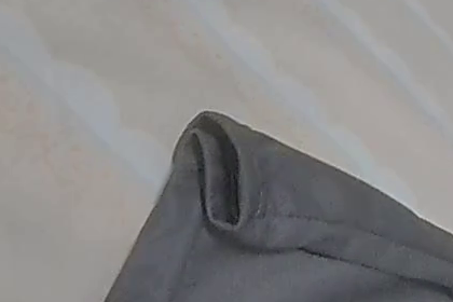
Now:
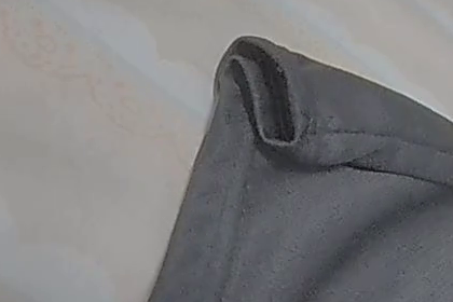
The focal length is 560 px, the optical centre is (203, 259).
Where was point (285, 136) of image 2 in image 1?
[231, 218]
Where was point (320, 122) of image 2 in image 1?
[271, 206]
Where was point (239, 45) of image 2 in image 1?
[202, 120]
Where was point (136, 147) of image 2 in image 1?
[82, 214]
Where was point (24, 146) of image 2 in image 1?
out of view
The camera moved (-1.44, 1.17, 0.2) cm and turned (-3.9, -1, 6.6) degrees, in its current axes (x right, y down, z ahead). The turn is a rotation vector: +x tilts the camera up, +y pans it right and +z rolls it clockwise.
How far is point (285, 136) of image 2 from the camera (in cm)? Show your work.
Match in image 1: (231, 218)
Lens distortion: small
With the camera's turn undone = (231, 218) rotated by (3.9, 1, -6.6) degrees = (234, 176)
Disparity in x = 234 − 285 = -51 px
Pixels from centre = 234 − 203 = 31 px
Depth = (focal length × move right − pixels from centre × move ahead) ÷ disparity = (560 × (-1.44) − 31 × 0.2) ÷ (-51) = (-806.4 − 6.2) ÷ (-51) = -812.6 ÷ (-51) = 15.9 cm
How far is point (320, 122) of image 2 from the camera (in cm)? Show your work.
Match in image 1: (271, 206)
Lens distortion: small
With the camera's turn undone = (271, 206) rotated by (3.9, 1, -6.6) degrees = (273, 159)
Disparity in x = 273 − 320 = -47 px
Pixels from centre = 273 − 203 = 70 px
Depth = (focal length × move right − pixels from centre × move ahead) ÷ disparity = (560 × (-1.44) − 70 × 0.2) ÷ (-47) = (-806.4 − 14) ÷ (-47) = -820.4 ÷ (-47) = 17.5 cm
